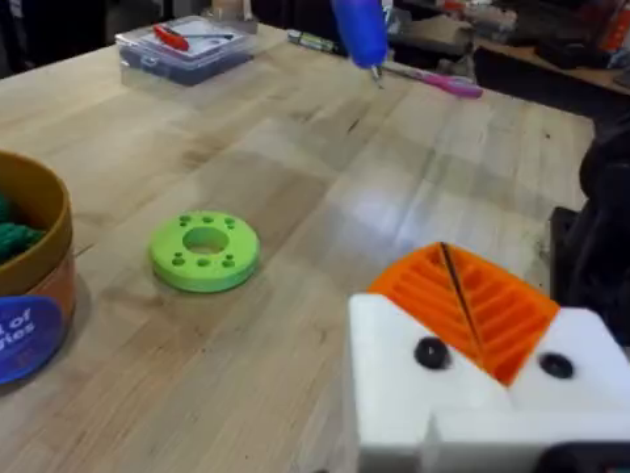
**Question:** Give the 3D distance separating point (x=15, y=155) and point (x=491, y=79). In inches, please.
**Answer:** 69.1 inches

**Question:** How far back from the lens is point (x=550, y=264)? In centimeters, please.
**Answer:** 48.0 centimeters

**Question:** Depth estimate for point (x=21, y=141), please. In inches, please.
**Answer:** 20.4 inches

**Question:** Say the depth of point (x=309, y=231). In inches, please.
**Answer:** 18.3 inches

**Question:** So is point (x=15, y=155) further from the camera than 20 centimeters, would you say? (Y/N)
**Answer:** Y

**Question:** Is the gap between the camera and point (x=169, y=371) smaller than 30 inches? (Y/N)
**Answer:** Y

